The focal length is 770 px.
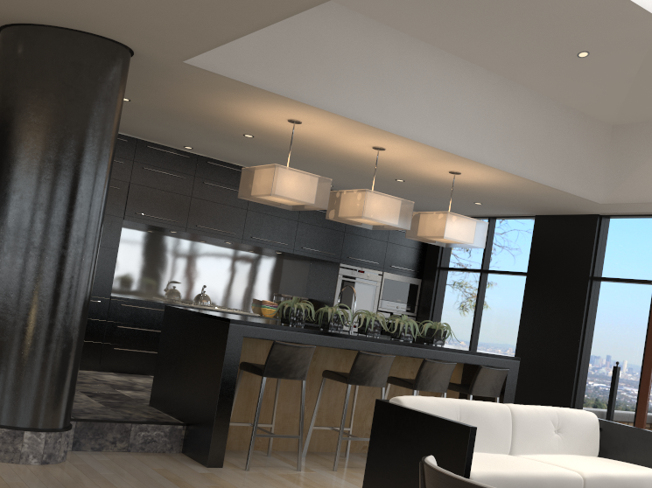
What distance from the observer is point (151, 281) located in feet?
30.0

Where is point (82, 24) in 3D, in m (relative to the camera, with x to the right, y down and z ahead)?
(-1.49, -1.34, 4.82)

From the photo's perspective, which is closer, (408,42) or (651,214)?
(408,42)

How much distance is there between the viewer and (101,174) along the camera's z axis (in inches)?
199

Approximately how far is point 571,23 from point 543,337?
3.85 m

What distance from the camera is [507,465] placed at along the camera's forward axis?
4.35 m

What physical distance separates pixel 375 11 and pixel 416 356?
2808 mm

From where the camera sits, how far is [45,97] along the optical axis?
16.2 feet

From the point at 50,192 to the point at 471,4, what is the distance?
3.41 meters

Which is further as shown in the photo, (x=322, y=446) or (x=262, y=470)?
(x=322, y=446)

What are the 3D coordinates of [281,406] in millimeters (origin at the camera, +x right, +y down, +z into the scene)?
(-374, 1364, 6428)

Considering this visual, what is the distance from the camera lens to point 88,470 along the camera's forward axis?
15.9ft

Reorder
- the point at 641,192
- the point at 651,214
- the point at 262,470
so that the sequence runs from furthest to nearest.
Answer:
1. the point at 651,214
2. the point at 641,192
3. the point at 262,470

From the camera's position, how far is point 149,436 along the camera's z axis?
562cm

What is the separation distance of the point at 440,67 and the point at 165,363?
337 cm

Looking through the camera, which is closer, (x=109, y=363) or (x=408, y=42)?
(x=408, y=42)

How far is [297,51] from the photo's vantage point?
580 centimetres

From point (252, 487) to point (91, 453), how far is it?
1189 mm

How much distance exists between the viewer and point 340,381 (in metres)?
6.14

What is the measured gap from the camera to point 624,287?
26.8 feet

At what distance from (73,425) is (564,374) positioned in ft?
17.7

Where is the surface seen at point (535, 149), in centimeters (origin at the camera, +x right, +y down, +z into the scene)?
(197, -89, 730)

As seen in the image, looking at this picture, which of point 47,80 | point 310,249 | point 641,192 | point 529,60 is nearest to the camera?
point 47,80
